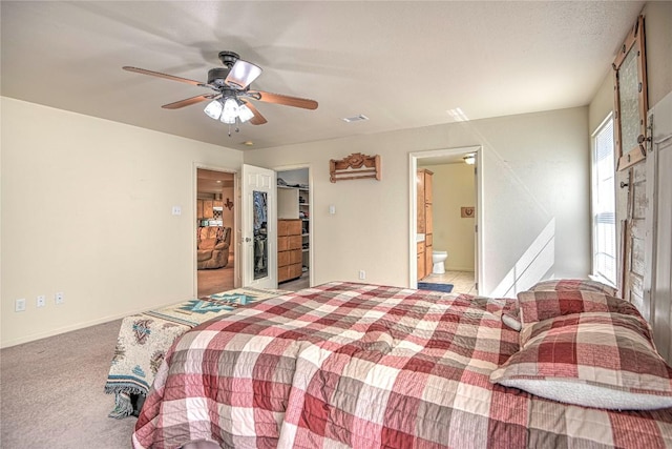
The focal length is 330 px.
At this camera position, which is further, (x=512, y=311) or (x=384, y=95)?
(x=384, y=95)

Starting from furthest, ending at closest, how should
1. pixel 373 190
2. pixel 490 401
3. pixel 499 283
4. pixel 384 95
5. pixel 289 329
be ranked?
pixel 373 190 > pixel 499 283 > pixel 384 95 > pixel 289 329 > pixel 490 401

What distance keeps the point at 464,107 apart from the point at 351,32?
1.99 m

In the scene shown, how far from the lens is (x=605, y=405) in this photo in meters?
0.92

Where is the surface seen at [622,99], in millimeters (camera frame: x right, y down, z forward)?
(1989, -868, 2318)

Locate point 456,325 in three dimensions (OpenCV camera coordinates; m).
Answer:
(0.61, 0.51, 1.68)

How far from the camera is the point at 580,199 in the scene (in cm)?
365

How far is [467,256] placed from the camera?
7105 mm

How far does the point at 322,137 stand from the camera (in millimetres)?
4953

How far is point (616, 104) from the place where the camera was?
95.2 inches

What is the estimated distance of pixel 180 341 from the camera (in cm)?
158

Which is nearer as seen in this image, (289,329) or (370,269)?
(289,329)

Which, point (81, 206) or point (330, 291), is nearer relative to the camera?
point (330, 291)

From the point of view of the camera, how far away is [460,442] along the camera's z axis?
968mm

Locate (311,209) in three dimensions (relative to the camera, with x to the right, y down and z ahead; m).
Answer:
(-0.39, -0.23, 5.27)

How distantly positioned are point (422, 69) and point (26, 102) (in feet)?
12.8

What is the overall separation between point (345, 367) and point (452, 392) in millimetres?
370

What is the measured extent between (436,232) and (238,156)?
450 cm

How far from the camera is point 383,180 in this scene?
4.69 meters

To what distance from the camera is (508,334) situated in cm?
154

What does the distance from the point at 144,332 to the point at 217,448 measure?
88cm

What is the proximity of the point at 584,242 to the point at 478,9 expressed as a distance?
2.93m

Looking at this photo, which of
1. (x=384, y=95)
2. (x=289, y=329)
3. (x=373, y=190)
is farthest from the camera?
(x=373, y=190)
